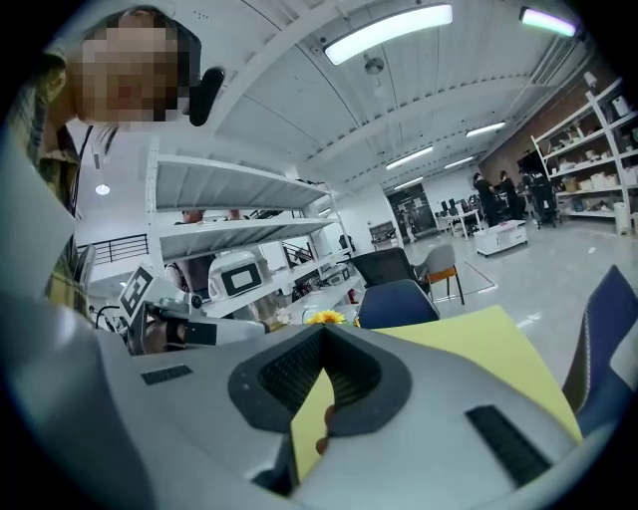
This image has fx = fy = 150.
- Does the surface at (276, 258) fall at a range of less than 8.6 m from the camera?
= Yes.
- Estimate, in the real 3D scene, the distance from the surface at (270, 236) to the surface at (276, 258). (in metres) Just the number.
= 2.93
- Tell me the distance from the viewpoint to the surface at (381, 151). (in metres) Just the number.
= 3.10
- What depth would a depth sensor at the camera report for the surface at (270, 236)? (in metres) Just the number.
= 1.53
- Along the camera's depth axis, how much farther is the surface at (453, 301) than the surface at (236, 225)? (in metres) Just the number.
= 0.80
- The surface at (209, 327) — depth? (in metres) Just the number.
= 0.11
